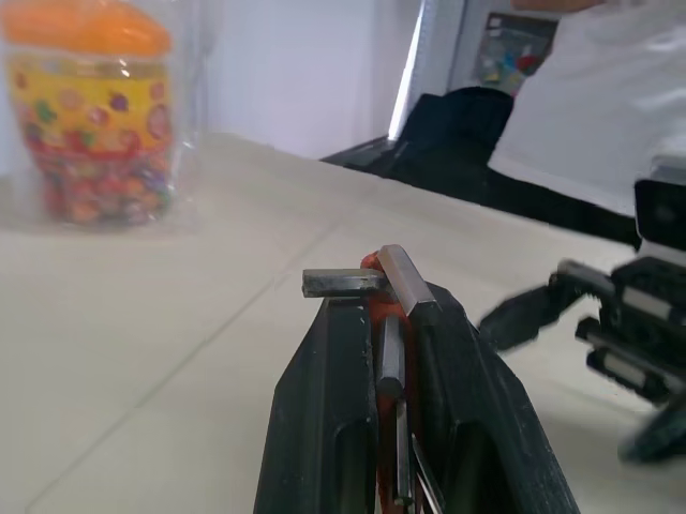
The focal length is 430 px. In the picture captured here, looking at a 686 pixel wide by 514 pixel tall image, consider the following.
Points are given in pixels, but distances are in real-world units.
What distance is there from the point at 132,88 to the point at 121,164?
71mm

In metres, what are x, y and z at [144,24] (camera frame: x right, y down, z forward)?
(-0.182, -0.218, 0.384)

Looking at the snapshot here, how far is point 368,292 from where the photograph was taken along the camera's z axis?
8.3 cm

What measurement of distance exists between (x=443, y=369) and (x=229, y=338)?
28.1 cm

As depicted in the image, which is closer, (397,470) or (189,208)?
(397,470)

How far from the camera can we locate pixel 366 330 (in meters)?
0.071

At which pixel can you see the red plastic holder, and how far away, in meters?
[385, 306], 0.083 meters

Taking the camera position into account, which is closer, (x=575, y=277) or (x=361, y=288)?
(x=361, y=288)

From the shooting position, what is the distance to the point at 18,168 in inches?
15.88

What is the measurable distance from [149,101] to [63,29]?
8.1cm

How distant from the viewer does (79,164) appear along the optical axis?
38.3 cm

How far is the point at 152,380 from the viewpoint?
0.276 meters

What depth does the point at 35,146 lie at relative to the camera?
378 millimetres

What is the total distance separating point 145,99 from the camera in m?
0.391

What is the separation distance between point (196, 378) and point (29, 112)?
0.282 meters

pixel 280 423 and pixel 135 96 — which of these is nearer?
pixel 280 423

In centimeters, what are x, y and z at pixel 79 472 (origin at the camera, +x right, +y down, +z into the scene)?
(-13.7, 11.1, 21.9)

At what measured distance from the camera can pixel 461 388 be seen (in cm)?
6.0
